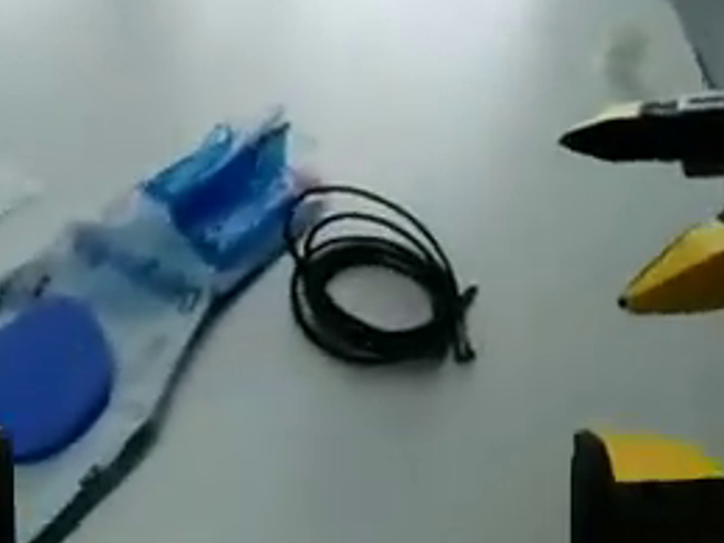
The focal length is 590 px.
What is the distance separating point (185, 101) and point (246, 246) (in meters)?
0.20

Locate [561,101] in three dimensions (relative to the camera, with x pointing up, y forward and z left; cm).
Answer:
(18.2, 61.8, -22.6)

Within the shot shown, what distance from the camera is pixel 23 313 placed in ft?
0.97

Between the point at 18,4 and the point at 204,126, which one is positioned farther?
the point at 18,4

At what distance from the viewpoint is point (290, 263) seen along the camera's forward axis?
0.38 m

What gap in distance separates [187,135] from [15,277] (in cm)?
19.6

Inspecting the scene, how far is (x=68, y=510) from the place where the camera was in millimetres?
246

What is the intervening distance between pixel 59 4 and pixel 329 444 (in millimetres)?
599

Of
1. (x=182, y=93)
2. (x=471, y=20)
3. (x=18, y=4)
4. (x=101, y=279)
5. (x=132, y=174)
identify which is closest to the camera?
(x=101, y=279)

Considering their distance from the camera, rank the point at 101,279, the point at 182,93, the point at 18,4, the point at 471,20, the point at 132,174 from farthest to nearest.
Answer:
the point at 471,20 > the point at 18,4 > the point at 182,93 > the point at 132,174 > the point at 101,279

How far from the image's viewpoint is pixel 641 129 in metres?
0.29

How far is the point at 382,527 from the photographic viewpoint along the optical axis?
0.28 meters

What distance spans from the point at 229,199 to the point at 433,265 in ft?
0.46

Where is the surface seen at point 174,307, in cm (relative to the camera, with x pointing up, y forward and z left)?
(-2.3, 32.7, 10.6)

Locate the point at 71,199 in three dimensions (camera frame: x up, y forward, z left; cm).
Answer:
(4.5, 38.2, 20.5)

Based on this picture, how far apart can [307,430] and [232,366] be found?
0.183 feet

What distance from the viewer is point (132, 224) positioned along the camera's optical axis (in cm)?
33.8

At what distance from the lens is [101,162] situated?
0.41 m

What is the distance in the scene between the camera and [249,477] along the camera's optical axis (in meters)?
0.28

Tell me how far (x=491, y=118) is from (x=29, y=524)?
20.05 inches

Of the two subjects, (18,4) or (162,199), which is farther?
(18,4)

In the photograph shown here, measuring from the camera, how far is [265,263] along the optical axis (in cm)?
37.9
